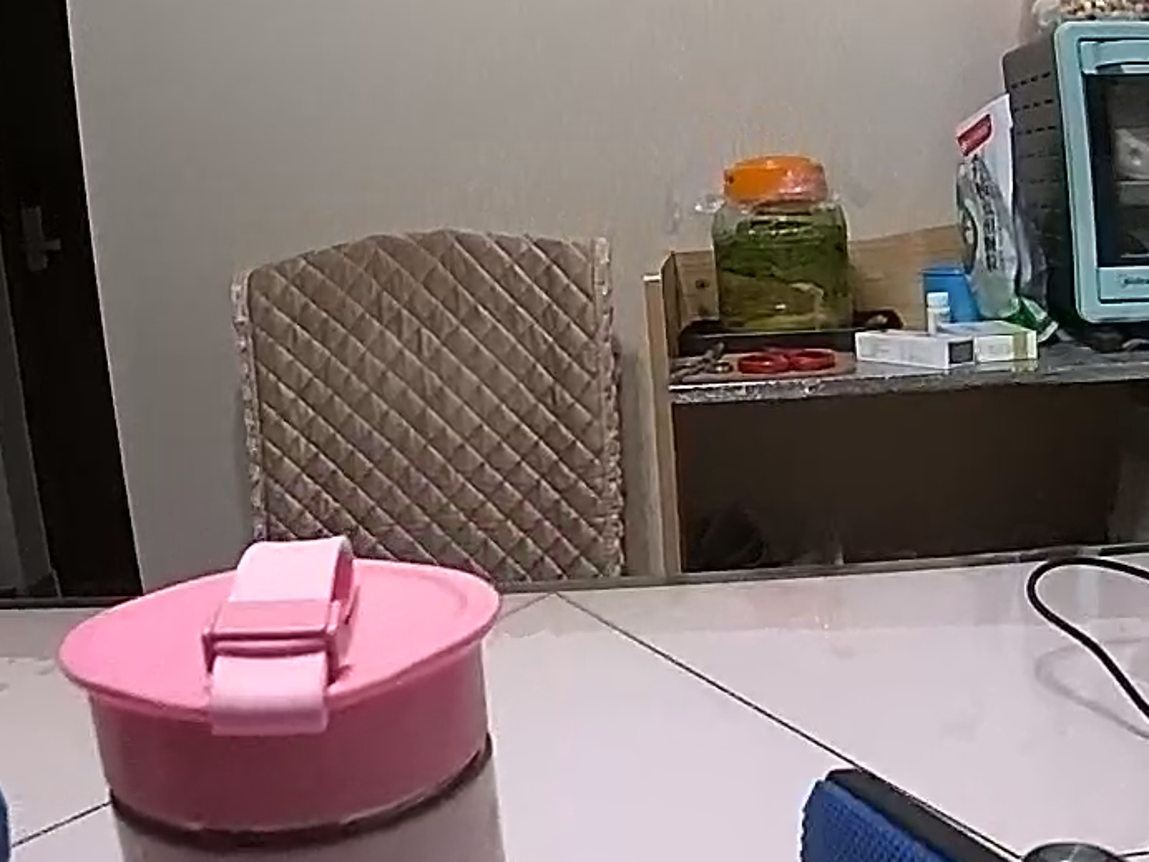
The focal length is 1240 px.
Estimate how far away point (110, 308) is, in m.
1.597
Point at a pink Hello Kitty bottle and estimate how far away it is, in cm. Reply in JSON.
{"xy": [291, 715], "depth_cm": 20.6}
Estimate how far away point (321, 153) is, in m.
1.476
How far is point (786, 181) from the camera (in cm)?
120.8
